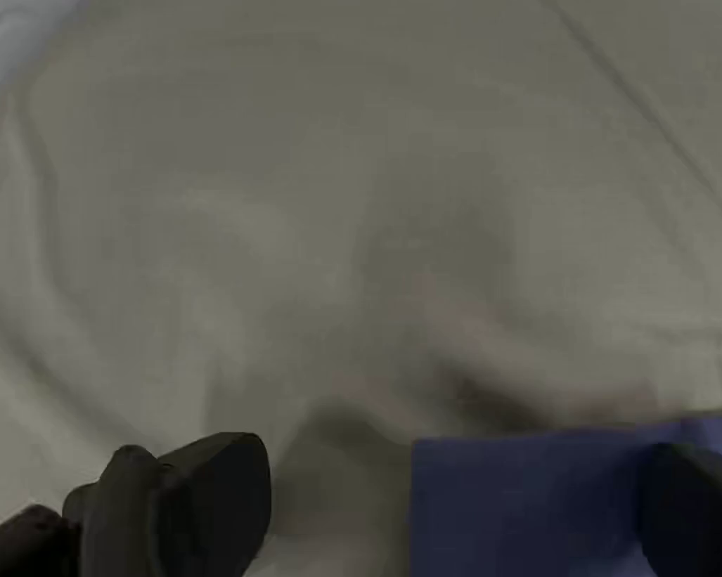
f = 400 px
The camera sees pixel (367, 114) at a depth of sixteen centimetres.
The distance from the camera to pixel (330, 25) exceeds that to pixel (499, 191) by eight centimetres.
Along the camera's viewing axis, pixel (627, 571) is seven centimetres out.
Of the pair pixel (235, 152) and pixel (529, 266), the one farther out is pixel (235, 152).
The distance between the lens and pixel (146, 172) is eighteen centimetres.
Between pixel (330, 25) and pixel (146, 172), the distance is fourteen centimetres.
